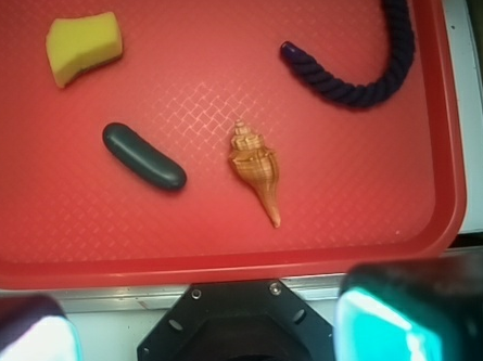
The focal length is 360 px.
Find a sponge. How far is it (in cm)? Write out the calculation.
Position in the image: (81, 46)
Edge pixels: (48, 57), (121, 32)
Size in the image = sqrt((121 - 48)^2 + (57 - 32)^2) = 77 px
Physical size ≈ 5.8 cm
Depth = focal length * physical size / size in the image = 360 * 5.8 / 77 = 27.1 cm
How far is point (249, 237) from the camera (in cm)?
27.5
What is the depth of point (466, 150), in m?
0.289
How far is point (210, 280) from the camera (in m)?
0.261
